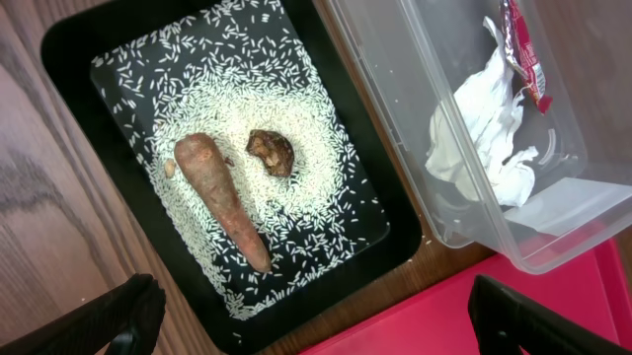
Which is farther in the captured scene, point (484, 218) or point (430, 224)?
point (430, 224)

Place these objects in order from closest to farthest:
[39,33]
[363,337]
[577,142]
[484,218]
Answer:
1. [484,218]
2. [39,33]
3. [363,337]
4. [577,142]

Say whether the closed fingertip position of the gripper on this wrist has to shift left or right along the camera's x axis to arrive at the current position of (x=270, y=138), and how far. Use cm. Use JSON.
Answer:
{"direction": "left", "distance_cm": 3.5}

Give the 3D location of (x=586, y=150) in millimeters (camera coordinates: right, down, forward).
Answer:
(276, -29, 324)

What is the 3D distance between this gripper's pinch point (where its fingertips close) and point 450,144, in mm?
159

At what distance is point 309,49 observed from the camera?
0.272m

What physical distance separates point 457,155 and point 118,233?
0.866 feet

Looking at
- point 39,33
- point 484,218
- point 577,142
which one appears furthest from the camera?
point 577,142

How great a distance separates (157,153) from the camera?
25.9 centimetres

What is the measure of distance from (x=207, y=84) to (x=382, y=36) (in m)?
0.143

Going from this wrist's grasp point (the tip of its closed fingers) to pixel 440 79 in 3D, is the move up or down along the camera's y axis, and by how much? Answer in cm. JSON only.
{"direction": "up", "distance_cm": 9.5}

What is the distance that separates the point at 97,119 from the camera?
0.768 ft

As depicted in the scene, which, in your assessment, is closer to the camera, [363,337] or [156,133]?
[156,133]

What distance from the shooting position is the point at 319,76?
0.280m

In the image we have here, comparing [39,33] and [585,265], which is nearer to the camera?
[39,33]

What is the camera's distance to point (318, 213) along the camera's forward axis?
0.285 metres

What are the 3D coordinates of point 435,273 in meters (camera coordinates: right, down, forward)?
(0.118, 0.094, 0.315)

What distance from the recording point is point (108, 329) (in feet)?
0.235

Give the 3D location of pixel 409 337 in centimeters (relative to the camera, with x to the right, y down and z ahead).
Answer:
(9.0, 15.5, 30.9)

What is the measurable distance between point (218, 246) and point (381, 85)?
0.640ft

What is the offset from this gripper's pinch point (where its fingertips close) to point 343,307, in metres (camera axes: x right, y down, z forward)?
(0.026, 0.086, 0.202)

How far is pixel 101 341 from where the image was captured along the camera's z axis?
7.0 centimetres

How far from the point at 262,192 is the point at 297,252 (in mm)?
62

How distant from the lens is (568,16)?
27.8 cm

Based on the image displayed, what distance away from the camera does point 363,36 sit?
0.262 m

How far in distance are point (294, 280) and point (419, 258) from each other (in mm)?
122

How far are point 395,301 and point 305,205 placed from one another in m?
0.130
